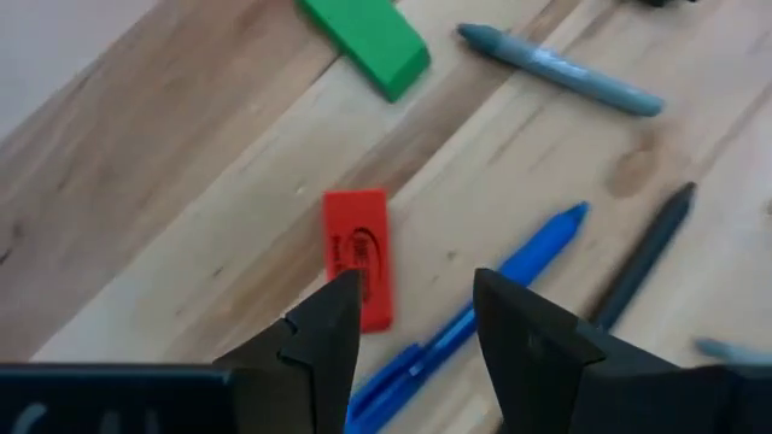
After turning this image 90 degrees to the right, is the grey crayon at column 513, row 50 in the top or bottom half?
Bottom
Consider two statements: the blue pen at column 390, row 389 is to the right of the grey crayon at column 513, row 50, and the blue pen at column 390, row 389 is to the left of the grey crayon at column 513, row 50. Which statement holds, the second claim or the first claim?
The second claim
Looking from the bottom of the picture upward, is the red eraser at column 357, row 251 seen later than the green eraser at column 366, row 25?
No
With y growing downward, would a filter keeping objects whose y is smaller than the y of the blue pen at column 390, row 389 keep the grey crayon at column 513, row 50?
Yes
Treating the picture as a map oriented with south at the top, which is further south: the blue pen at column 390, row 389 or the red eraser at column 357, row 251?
The red eraser
